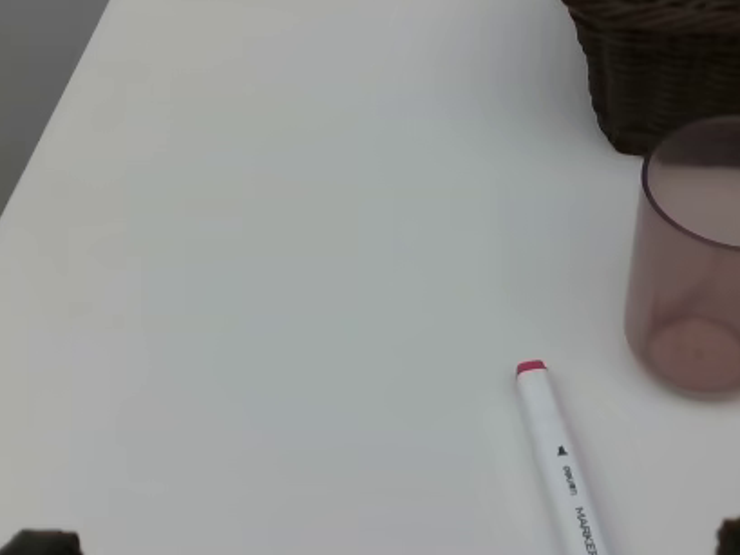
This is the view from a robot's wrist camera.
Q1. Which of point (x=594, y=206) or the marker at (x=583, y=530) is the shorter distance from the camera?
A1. That's the marker at (x=583, y=530).

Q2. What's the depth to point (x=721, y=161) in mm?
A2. It's about 413 millimeters away.

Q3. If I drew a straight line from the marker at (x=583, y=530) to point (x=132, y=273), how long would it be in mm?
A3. Just about 239 millimeters.

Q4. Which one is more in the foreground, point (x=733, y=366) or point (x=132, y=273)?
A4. I'd say point (x=733, y=366).

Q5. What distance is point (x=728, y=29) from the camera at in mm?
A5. Close to 450 millimeters.

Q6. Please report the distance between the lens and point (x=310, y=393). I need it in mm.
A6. The depth is 463 millimeters.

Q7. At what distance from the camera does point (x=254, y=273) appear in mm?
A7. Somewhere near 510 millimeters.

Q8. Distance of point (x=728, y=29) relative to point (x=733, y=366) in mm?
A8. It comes to 137 millimeters.

